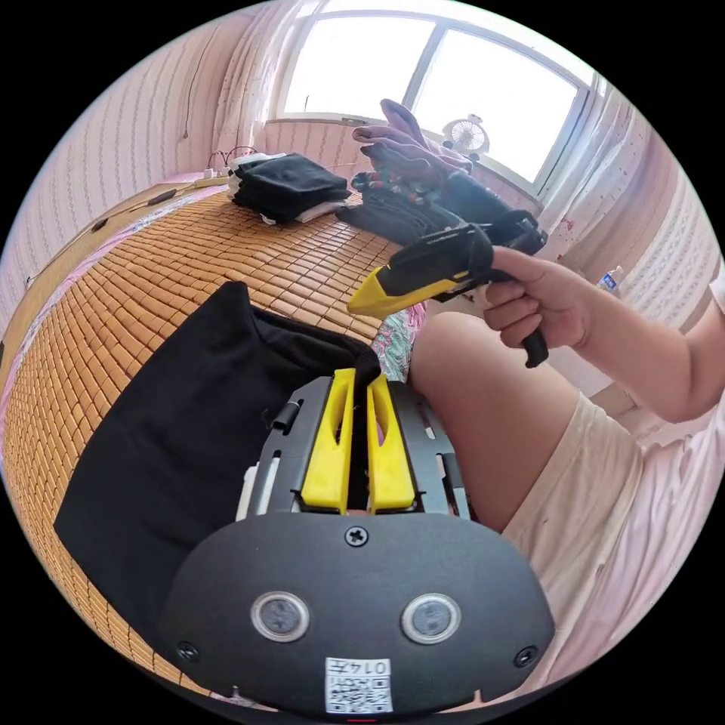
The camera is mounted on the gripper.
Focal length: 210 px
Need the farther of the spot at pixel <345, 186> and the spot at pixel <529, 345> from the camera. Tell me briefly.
The spot at pixel <345, 186>, by depth.
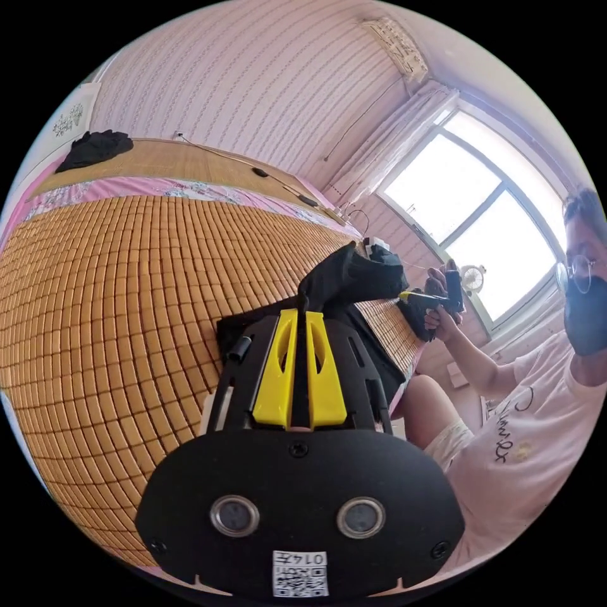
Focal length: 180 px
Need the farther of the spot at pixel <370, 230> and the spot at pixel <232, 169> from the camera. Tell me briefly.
The spot at pixel <370, 230>, by depth.
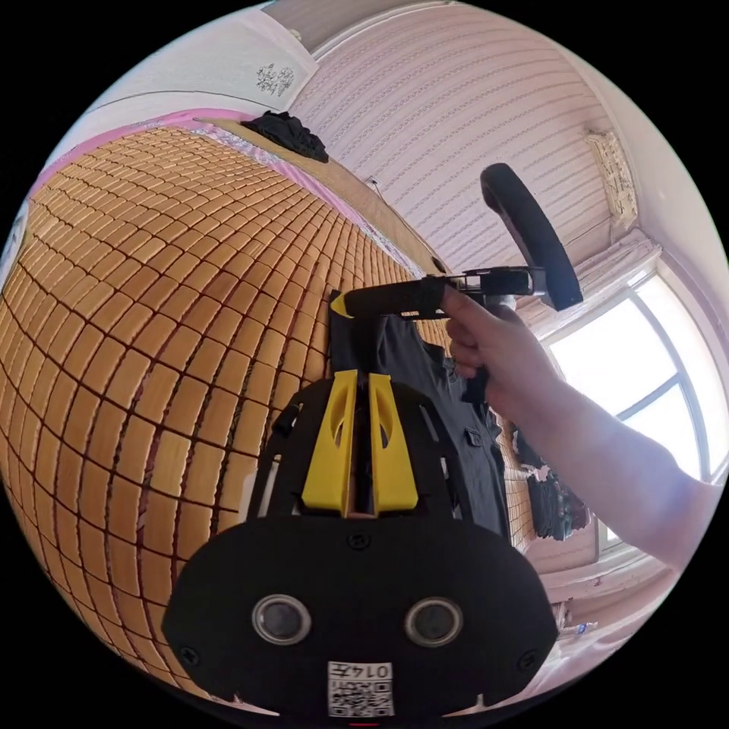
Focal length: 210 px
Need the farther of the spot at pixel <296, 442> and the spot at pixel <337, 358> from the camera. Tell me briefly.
The spot at pixel <337, 358>, by depth.
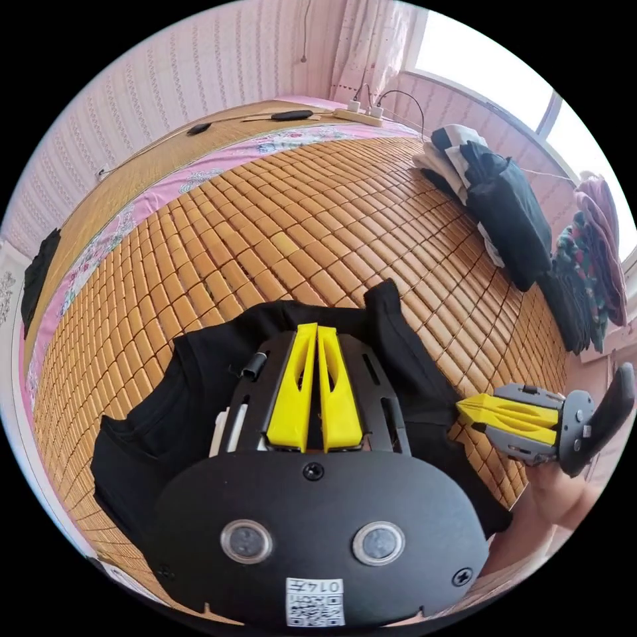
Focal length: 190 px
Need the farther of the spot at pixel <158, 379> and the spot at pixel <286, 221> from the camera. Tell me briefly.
The spot at pixel <286, 221>, by depth.
